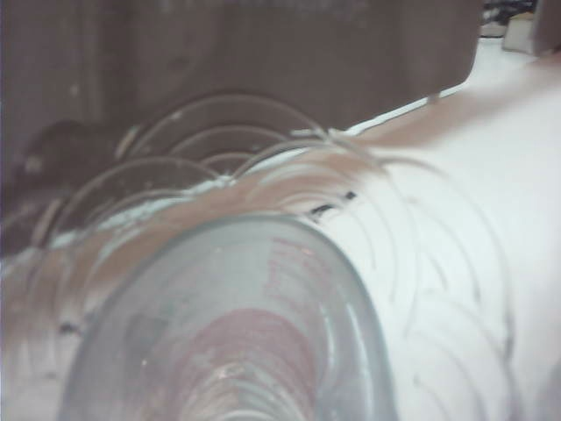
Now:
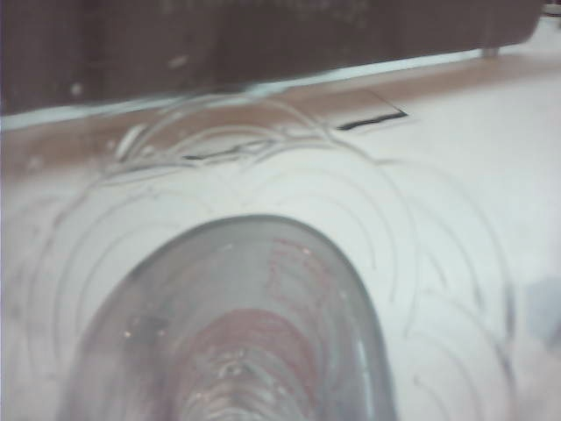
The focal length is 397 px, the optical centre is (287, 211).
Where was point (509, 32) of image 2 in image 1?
[446, 74]
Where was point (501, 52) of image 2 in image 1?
[442, 95]
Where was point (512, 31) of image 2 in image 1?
[449, 72]
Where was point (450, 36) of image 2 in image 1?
[389, 93]
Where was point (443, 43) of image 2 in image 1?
[382, 101]
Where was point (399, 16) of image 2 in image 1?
[333, 88]
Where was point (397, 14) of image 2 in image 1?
[331, 87]
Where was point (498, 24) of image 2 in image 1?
[434, 70]
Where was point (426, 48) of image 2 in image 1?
[366, 109]
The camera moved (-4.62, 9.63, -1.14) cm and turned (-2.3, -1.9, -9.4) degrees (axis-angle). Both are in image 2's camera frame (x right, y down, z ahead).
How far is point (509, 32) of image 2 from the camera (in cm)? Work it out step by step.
Match in image 1: (446, 74)
Lens distortion: small
Without the rotation = (446, 74) rotated by (2.3, 1.9, 9.4) degrees = (486, 84)
Parallax in y = 84 - 32 = 52 px
Pixels from centre = 84 - 211 = -127 px
Depth = (focal length · move down - pixels from centre · move ahead) / parallax = (397 · 9.63 - (-127) · (-1.14)) / 52 = (3823.11 - 144.78) / 52 = 3678.33 / 52 = 70.7 cm
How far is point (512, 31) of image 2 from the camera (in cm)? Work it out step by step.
Match in image 1: (449, 72)
Lens distortion: small
Without the rotation = (449, 72) rotated by (2.3, 1.9, 9.4) degrees = (489, 82)
Parallax in y = 82 - 31 = 51 px
Pixels from centre = 82 - 211 = -129 px
Depth = (focal length · move down - pixels from centre · move ahead) / parallax = (397 · 9.63 - (-129) · (-1.14)) / 51 = (3823.11 - 147.06) / 51 = 3676.05 / 51 = 72.1 cm
